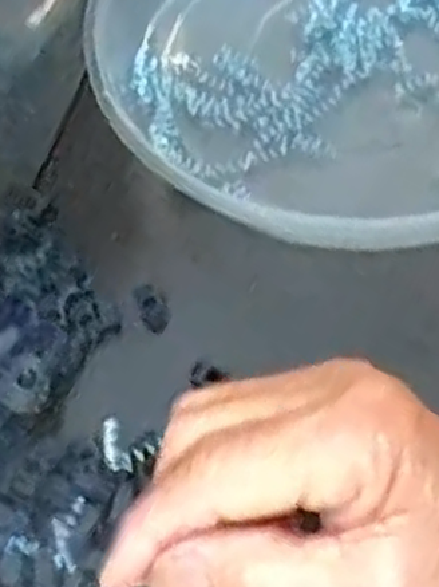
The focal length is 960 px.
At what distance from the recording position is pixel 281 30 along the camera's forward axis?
1.414ft

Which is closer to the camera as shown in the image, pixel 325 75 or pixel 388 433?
pixel 388 433

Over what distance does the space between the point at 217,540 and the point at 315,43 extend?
252 mm

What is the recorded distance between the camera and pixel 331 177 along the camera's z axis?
1.265ft

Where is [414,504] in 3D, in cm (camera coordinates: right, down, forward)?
(4.7, 5.0, 23.1)

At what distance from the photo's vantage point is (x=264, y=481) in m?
0.24

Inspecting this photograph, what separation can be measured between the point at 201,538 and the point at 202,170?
18.5 cm

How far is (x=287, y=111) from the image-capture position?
40.2cm

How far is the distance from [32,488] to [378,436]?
0.14 meters

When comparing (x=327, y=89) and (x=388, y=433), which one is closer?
(x=388, y=433)

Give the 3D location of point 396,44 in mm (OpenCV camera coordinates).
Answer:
(78, -110, 416)

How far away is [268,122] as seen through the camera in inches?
15.79

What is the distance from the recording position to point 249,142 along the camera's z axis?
0.40 meters

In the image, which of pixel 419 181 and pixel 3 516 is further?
pixel 419 181

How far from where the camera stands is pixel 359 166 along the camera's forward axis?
38.8 cm

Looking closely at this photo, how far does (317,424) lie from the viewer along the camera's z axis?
0.24m

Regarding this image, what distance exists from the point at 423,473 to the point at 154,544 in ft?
0.23

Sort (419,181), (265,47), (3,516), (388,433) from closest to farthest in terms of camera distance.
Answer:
(388,433)
(3,516)
(419,181)
(265,47)

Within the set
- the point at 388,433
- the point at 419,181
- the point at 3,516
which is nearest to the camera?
the point at 388,433

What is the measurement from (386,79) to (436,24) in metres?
0.04

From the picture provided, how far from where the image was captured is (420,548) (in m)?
0.23

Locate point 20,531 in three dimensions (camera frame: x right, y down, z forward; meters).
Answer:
(-0.064, 0.076, 0.319)

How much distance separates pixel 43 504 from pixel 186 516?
9.5 cm
